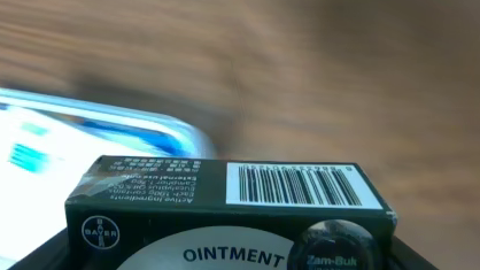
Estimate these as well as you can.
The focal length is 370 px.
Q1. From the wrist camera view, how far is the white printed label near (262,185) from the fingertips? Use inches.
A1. 1.0 inches

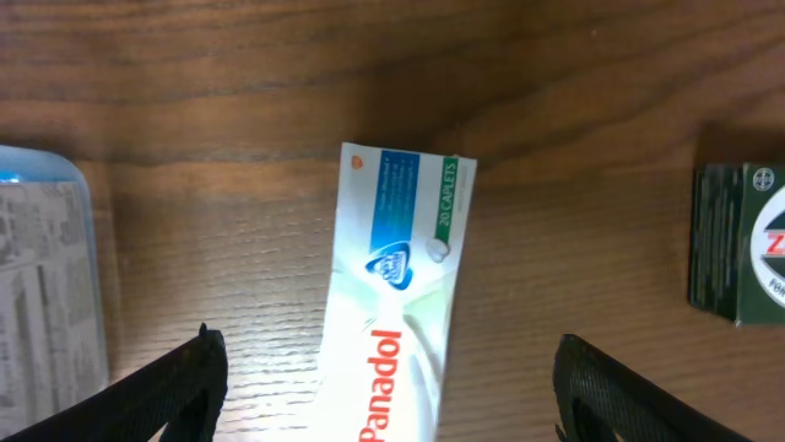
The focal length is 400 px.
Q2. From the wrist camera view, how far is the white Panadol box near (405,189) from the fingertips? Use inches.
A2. 2.7 inches

